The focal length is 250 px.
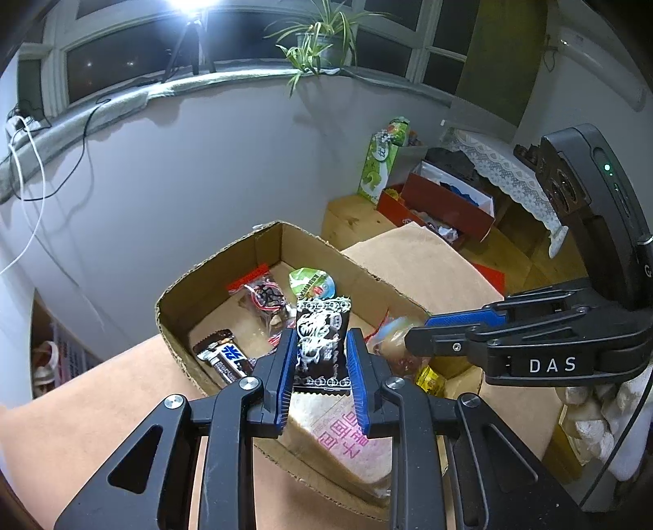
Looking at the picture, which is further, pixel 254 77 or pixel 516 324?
pixel 254 77

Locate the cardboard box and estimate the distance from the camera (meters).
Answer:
[261,261], 0.276 meters

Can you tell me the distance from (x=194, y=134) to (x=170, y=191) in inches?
5.58

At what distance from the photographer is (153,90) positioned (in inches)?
11.64

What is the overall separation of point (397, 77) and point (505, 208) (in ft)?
4.187

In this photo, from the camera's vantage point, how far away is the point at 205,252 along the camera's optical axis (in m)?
0.665

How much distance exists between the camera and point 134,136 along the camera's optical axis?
336 millimetres

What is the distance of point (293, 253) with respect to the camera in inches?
11.09

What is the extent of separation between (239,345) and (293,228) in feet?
0.431

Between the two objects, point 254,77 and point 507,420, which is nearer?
point 507,420

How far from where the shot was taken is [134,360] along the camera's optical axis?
0.635 ft

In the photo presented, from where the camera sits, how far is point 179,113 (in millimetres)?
368

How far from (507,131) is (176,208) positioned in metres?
1.980

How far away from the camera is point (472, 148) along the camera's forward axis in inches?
34.65

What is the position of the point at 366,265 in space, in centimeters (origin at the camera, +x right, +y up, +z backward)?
(6.0, 0.7, -32.4)

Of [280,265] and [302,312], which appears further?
[280,265]

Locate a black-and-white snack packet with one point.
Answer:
[322, 342]

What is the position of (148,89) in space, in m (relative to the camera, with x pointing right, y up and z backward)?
(-0.331, 0.350, -0.295)

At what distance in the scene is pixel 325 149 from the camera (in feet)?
2.221
